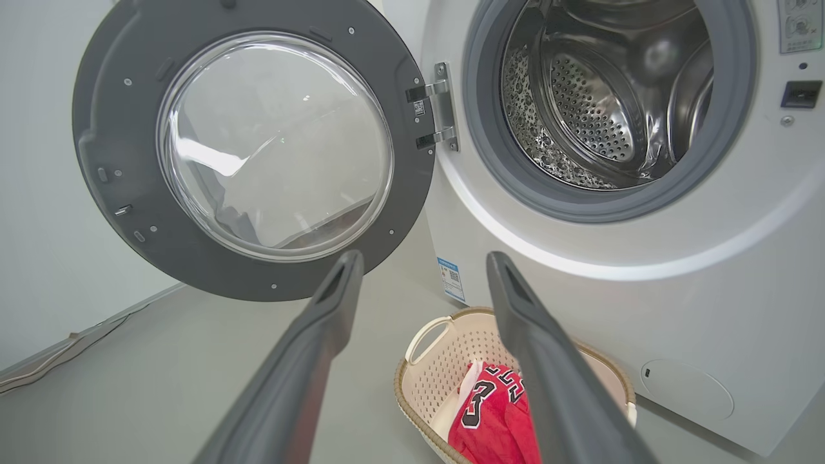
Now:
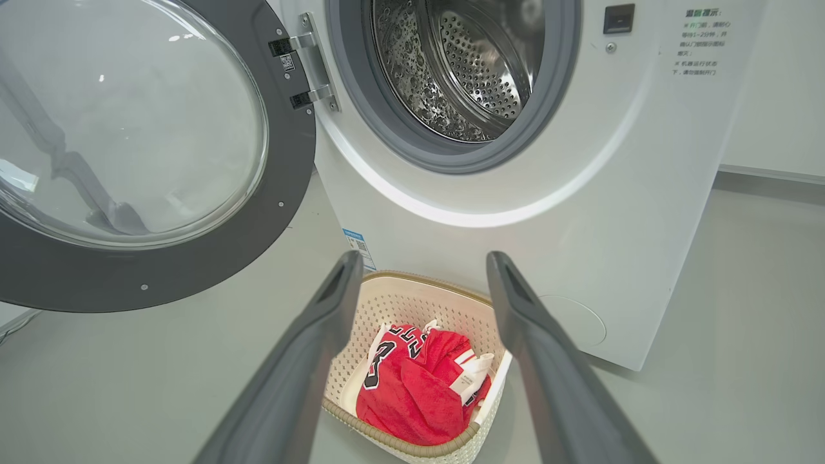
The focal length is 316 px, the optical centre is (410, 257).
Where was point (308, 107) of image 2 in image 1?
[430, 147]
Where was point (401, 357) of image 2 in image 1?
[502, 400]
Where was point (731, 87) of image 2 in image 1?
out of view
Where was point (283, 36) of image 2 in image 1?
[420, 84]
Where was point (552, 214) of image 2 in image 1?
[691, 278]
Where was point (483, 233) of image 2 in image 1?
[601, 285]
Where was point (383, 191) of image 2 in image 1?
[491, 229]
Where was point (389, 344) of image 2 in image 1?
[488, 384]
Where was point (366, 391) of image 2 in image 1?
[464, 429]
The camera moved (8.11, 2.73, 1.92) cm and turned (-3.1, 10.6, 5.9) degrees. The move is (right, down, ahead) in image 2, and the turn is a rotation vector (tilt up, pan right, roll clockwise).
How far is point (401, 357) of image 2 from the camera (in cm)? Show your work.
Match in image 1: (502, 400)
Lens distortion: small
With the camera's turn undone = (502, 400) rotated by (3.1, -10.6, -5.9) degrees = (452, 368)
Disparity in x = 452 - 401 = 51 px
Pixels from centre = 452 - 410 = 42 px
Depth = (focal length × move right - pixels from centre × move ahead) / disparity = (316 × 8.11 - 42 × 1.92) / 51 = (2562.76 - 80.64) / 51 = 2482.12 / 51 = 48.7 cm
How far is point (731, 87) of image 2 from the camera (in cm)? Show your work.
Match in image 1: out of view, so can't triangulate
Depth ≈ 23.6 cm
